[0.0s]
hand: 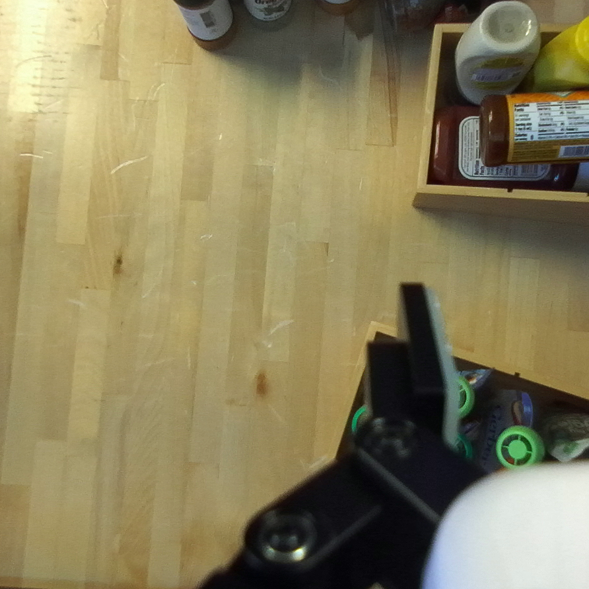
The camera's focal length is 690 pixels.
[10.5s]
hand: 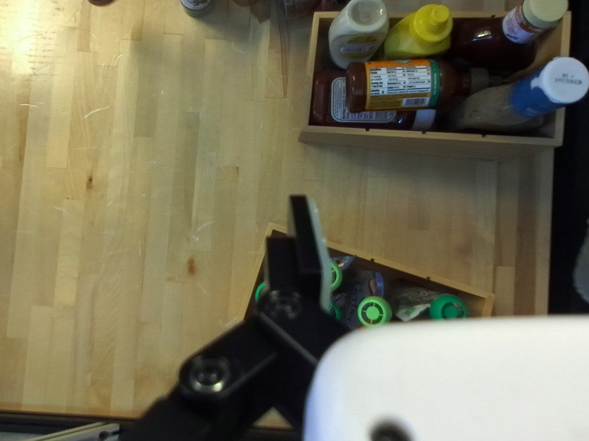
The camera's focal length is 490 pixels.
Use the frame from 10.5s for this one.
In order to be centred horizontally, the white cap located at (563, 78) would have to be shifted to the left.
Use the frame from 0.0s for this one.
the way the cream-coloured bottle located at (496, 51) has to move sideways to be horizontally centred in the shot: left.
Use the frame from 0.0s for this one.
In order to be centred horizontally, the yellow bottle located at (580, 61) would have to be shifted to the left.
